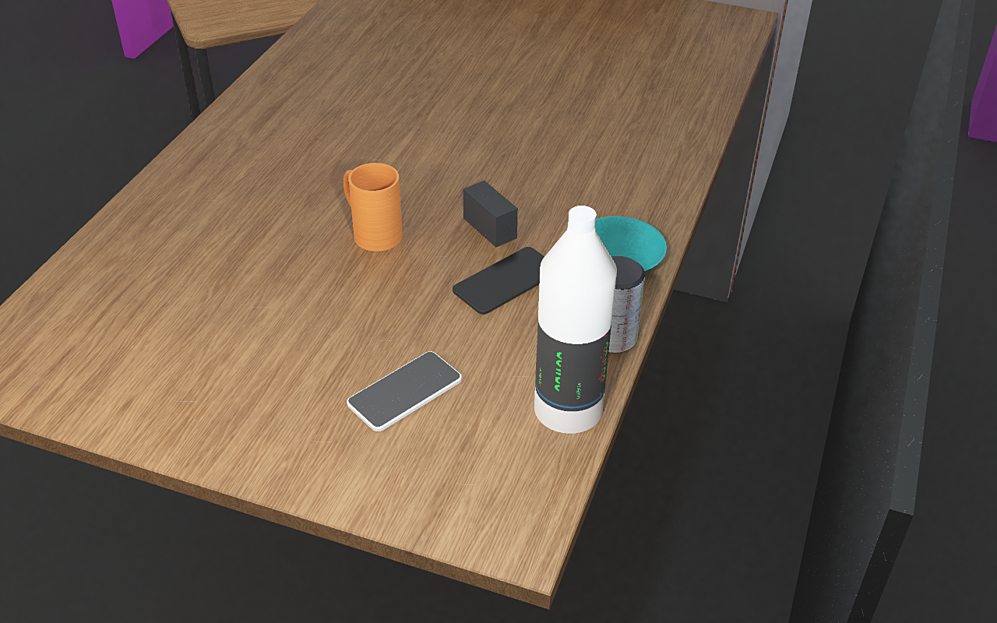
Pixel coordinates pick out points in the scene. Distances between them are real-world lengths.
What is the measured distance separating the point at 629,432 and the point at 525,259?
2.934 ft

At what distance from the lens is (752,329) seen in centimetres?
272.5

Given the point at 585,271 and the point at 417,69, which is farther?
the point at 417,69

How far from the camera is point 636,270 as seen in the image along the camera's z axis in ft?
4.887

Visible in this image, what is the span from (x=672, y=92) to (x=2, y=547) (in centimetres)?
154.7

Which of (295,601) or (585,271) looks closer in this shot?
(585,271)

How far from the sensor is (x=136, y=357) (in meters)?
1.535

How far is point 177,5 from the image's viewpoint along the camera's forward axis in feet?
9.628

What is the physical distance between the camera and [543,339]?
1.362 meters

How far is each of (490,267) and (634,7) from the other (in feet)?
2.867

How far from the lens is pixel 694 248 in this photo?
272.1 cm

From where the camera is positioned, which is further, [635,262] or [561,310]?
[635,262]

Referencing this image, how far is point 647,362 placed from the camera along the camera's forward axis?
2.637 metres

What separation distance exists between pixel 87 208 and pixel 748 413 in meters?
1.798

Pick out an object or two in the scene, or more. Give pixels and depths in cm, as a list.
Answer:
- mug (375,206): 165.3 cm
- bottle (574,327): 132.1 cm

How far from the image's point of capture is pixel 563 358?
4.452 feet

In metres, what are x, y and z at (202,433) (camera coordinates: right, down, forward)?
(-0.371, 0.153, 1.436)

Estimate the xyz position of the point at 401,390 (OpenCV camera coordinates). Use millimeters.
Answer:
(-125, 102, 1483)
